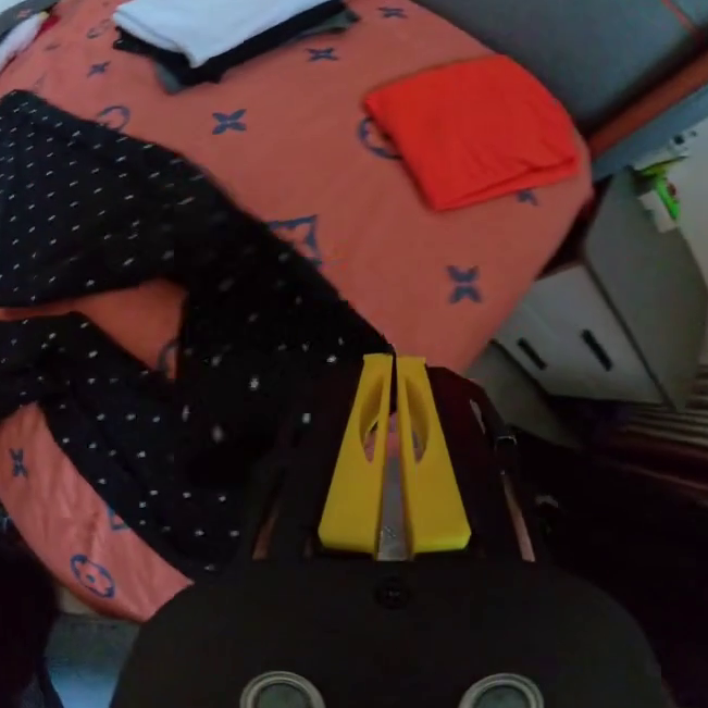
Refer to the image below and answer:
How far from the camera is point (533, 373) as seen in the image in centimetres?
92.9

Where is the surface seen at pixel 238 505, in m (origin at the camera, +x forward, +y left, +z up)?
(0.268, 0.115, -0.145)

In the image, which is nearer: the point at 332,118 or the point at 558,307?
the point at 332,118

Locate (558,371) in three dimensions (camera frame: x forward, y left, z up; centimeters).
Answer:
(79.9, -61.9, -5.3)

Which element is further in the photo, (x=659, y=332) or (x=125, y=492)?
(x=659, y=332)

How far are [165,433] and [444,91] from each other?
0.511 m

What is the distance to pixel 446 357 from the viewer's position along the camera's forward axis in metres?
0.330

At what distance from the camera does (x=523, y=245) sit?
347 millimetres

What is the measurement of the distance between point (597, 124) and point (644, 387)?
0.601m

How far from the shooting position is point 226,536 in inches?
10.42

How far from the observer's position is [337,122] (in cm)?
31.2

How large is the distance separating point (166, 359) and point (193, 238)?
125 millimetres

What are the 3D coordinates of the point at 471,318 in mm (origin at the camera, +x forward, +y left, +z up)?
(335, -135, 42)

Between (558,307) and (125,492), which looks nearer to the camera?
(125,492)

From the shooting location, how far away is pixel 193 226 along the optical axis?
0.913 feet

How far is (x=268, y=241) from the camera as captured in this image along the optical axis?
0.288m

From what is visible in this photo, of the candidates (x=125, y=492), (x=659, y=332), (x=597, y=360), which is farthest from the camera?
(x=597, y=360)

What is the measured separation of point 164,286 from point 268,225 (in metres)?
0.128

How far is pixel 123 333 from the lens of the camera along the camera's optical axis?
281 millimetres

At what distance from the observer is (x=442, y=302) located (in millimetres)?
328

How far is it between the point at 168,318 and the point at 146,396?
0.083 m

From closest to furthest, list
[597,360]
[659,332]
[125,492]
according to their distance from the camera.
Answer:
[125,492] < [659,332] < [597,360]

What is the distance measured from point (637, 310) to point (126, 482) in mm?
840
